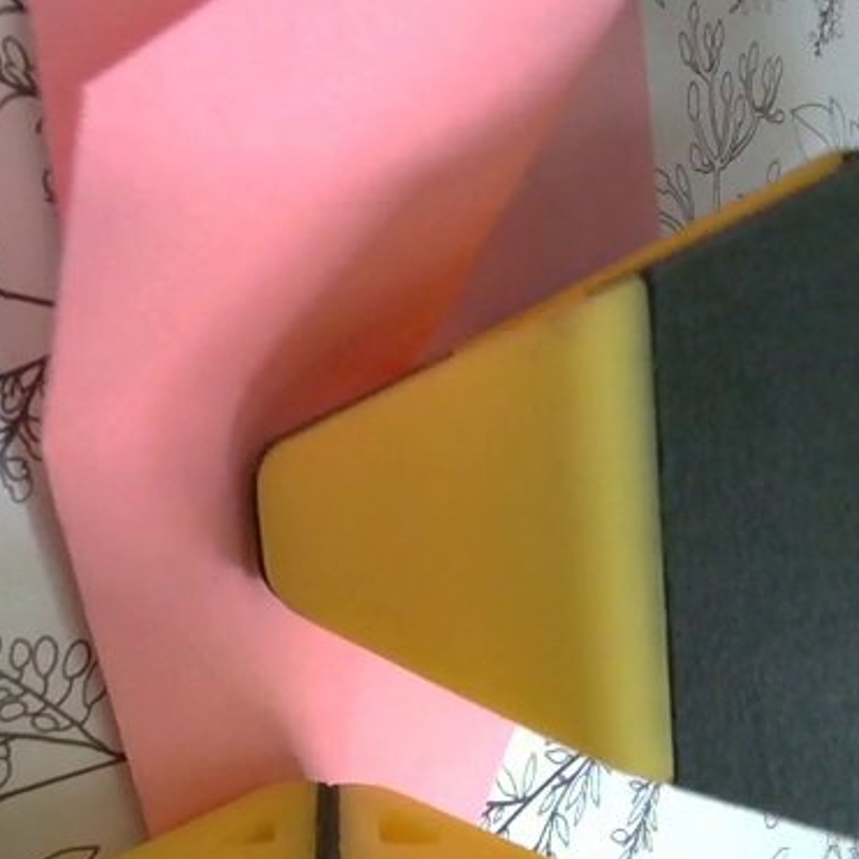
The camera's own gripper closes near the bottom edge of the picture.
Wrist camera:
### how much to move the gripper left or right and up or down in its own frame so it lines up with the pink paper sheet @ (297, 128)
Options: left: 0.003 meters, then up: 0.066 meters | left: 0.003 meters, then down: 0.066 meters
left: 0.003 meters, then up: 0.066 meters

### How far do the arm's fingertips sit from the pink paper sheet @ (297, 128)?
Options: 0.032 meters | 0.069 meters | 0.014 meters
0.069 meters

